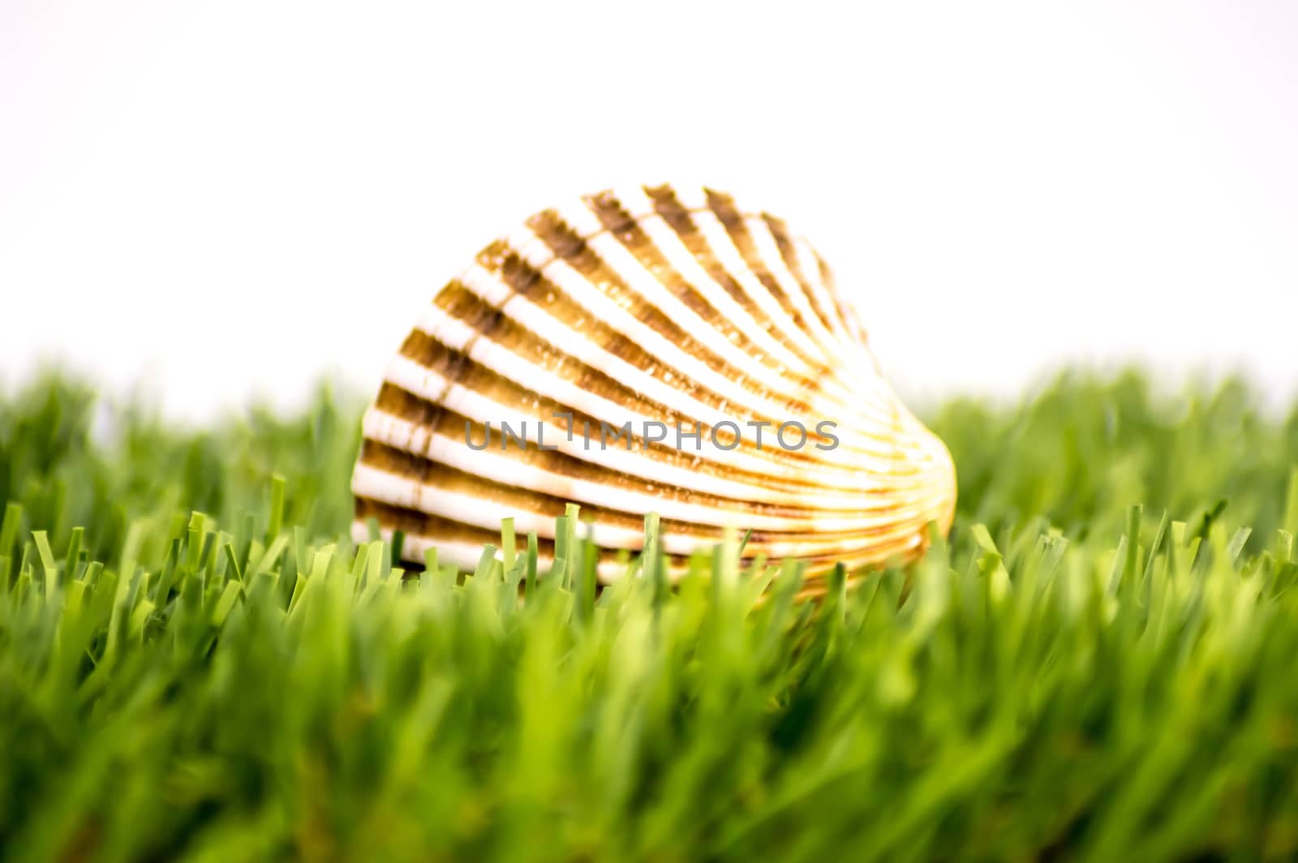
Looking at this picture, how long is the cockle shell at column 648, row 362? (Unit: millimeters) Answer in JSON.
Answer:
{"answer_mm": 45}
